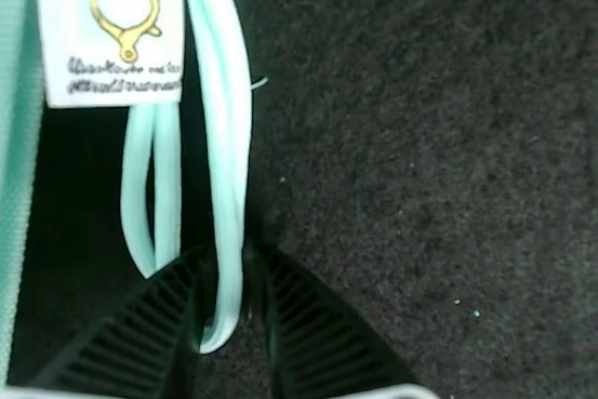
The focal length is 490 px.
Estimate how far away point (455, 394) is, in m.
0.147
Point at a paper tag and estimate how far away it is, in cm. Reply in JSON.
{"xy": [111, 2], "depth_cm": 10.0}
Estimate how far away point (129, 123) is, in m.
0.117
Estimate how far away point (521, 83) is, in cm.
11.7
